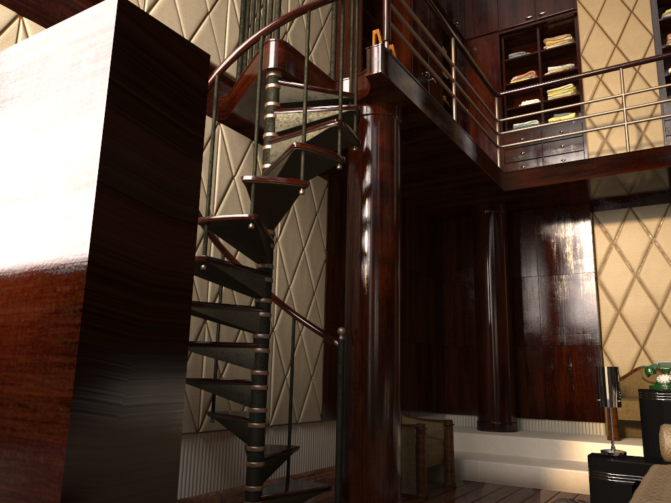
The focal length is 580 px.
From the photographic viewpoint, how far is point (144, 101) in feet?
4.58

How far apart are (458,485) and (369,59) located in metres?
2.75

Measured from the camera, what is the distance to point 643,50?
5106 mm

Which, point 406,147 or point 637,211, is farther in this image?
point 637,211

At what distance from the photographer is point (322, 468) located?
4.02 m

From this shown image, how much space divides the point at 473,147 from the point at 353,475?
2.42 m

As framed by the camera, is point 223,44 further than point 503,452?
No

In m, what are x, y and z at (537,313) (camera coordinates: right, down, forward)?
(1.76, 0.54, 5.07)

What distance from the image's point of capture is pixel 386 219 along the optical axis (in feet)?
10.3

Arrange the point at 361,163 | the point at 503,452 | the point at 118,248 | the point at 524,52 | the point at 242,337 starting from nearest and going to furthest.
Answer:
the point at 118,248
the point at 361,163
the point at 242,337
the point at 503,452
the point at 524,52

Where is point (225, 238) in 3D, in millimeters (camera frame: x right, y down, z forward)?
(-491, -60, 2584)

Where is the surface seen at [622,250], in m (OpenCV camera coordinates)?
(2.41, -0.01, 4.89)

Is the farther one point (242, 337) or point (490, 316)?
point (490, 316)

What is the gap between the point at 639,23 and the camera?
204 inches

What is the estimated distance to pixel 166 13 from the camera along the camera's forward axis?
3.15 m

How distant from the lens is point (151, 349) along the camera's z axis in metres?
1.34

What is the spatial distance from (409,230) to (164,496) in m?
3.89

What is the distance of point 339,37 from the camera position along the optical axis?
467 centimetres

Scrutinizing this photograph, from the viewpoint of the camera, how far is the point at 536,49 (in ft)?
19.8

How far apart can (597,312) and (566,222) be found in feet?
2.68

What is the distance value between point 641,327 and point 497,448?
61.3 inches

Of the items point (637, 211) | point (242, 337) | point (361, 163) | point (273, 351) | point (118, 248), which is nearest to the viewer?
point (118, 248)

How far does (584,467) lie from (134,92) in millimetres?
3672
